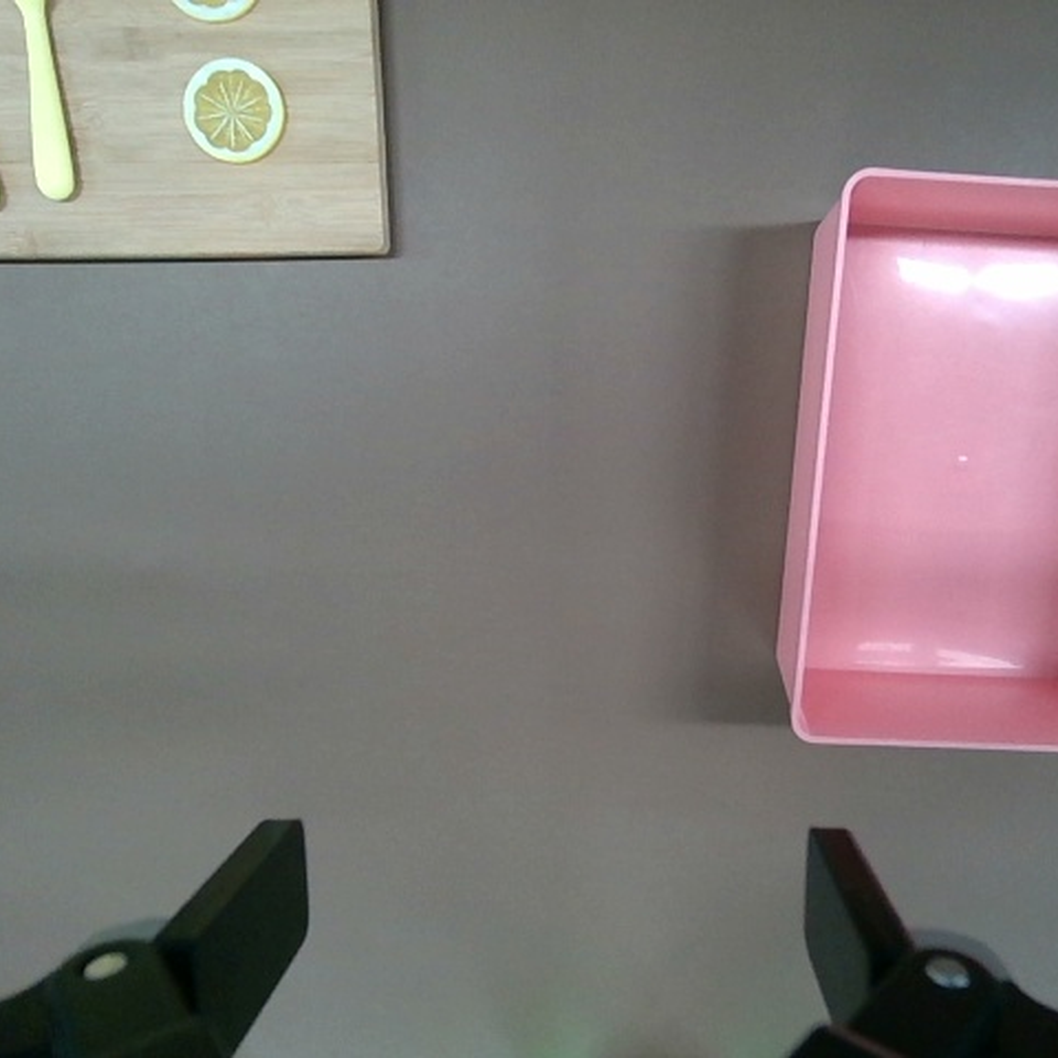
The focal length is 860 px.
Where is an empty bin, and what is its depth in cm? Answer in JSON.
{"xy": [801, 552], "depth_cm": 52.5}
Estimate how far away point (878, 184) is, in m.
0.460
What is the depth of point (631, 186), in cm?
53.7
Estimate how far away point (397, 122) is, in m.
0.528
